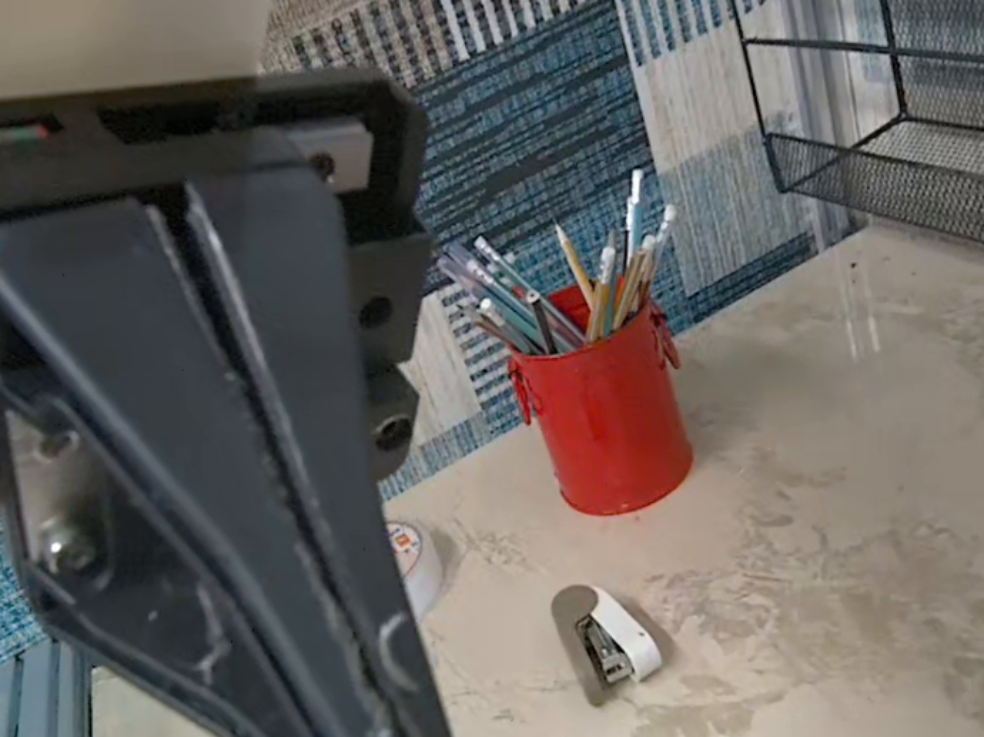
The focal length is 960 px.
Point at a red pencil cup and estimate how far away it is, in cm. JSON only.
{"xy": [595, 394], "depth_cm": 57.9}
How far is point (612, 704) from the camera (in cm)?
49.7
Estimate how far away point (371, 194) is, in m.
0.165
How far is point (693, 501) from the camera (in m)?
0.603
